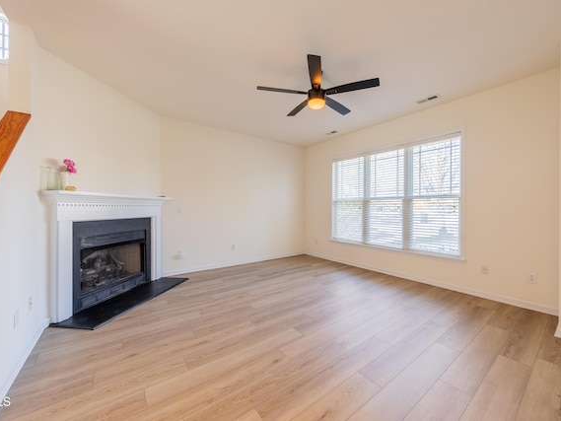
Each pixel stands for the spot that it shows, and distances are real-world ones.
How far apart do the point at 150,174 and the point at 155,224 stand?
0.80 meters

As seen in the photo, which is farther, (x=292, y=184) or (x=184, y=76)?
(x=292, y=184)

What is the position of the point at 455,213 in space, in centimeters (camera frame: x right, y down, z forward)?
(249, 4, 315)

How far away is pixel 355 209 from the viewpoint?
4.63 meters

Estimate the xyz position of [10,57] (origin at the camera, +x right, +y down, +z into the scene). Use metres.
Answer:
(-2.32, -1.32, 2.17)

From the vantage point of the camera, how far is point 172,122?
4.08 m

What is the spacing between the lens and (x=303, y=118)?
3.87 meters

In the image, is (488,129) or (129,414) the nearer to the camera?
(129,414)

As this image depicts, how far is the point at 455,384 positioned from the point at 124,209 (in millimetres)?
3824

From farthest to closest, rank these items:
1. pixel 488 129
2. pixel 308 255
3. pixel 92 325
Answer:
pixel 308 255 → pixel 488 129 → pixel 92 325

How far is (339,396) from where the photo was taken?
1429 mm

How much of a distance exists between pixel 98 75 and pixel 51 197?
1.52m

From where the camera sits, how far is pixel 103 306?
2.83 metres

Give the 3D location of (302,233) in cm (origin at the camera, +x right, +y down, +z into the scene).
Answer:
(58, 56, 579)

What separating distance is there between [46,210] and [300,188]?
4361 mm

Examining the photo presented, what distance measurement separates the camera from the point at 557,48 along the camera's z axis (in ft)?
6.73

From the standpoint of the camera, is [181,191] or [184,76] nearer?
[184,76]

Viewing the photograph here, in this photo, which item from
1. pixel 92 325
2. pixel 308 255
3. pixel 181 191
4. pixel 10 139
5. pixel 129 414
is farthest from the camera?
pixel 308 255

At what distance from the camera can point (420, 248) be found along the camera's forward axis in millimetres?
3545

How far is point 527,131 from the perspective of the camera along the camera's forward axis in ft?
8.29

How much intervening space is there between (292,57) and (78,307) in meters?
3.44

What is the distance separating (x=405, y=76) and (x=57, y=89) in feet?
12.3

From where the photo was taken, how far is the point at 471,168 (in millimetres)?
2969
